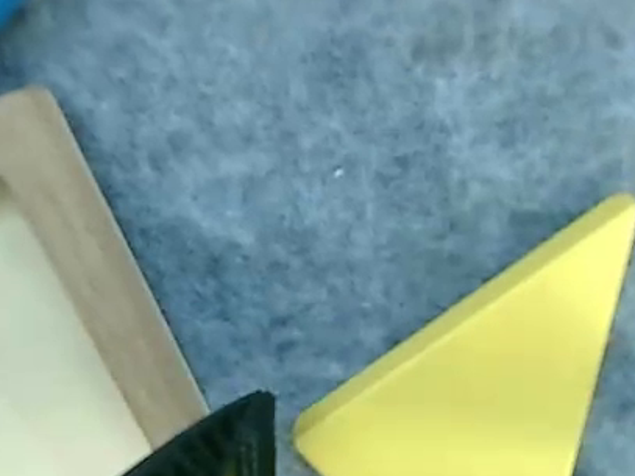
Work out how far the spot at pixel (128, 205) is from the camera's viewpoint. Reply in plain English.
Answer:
Somewhere near 11.8 centimetres.
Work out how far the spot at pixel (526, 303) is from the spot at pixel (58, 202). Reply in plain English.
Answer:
I get 7.3 centimetres.
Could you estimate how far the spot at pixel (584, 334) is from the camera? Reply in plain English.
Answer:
10.9 centimetres or so.
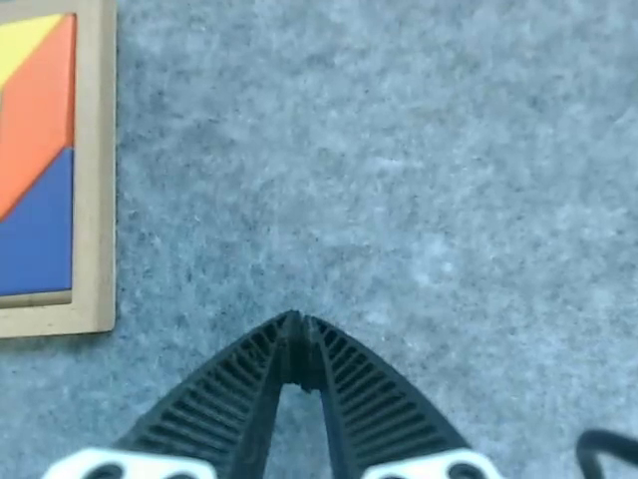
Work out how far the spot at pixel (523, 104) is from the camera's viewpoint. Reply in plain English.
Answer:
Somewhere near 13.8 centimetres.
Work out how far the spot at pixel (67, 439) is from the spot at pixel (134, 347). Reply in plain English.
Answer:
I get 3.6 centimetres.
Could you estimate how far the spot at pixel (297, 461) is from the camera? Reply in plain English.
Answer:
13.2 centimetres or so.
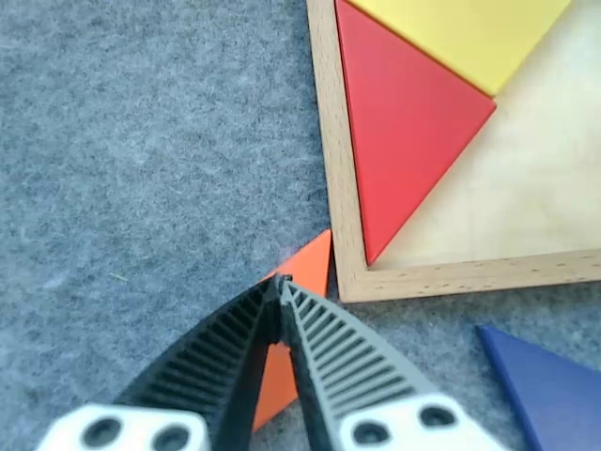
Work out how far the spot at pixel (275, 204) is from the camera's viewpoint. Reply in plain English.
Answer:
Somewhere near 14.7 centimetres.
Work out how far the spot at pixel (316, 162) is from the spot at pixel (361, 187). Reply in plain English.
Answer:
I get 2.1 centimetres.
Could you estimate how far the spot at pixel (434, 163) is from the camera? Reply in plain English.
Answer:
13.7 centimetres or so.
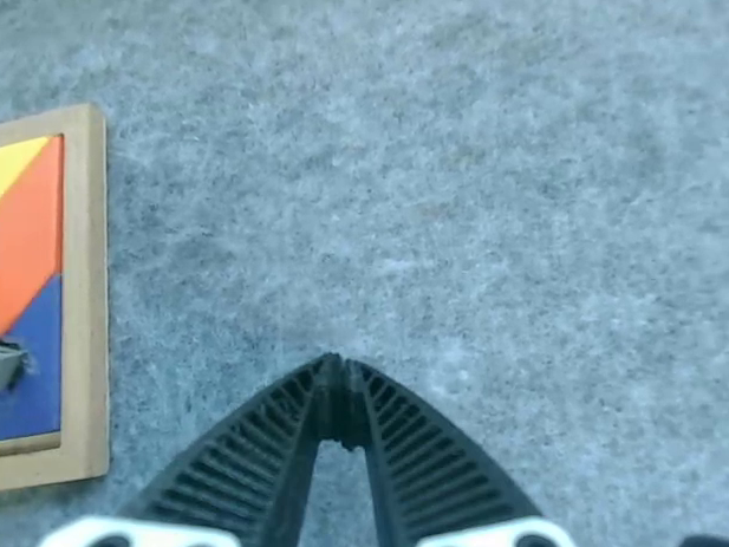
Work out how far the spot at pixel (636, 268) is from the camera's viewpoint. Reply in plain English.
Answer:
Somewhere near 14.3 centimetres.
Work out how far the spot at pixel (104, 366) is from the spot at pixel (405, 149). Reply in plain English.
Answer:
I get 11.3 centimetres.
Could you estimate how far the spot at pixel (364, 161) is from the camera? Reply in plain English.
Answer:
16.6 centimetres or so.
